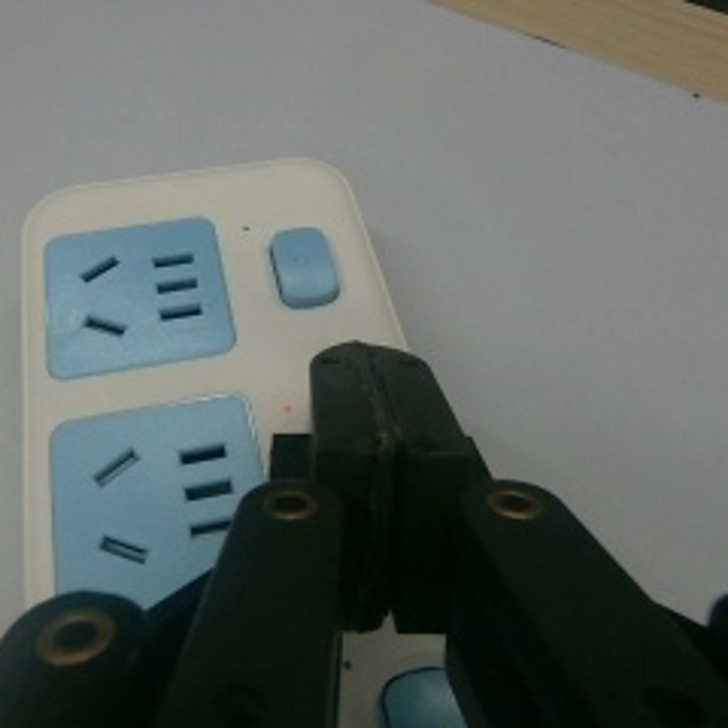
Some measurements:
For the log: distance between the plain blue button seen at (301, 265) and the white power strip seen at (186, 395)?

about 3.5 cm

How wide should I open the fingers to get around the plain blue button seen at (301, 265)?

about 1.3 cm

